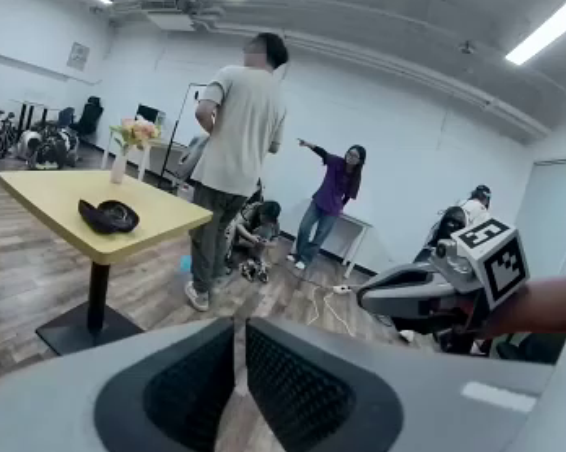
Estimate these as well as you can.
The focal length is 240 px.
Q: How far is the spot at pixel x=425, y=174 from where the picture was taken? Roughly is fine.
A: 132 in
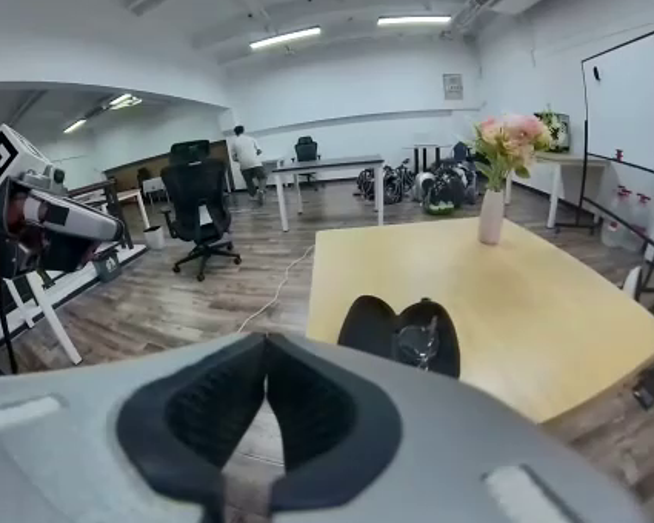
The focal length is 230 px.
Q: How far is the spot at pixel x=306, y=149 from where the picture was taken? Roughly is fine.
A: 185 in
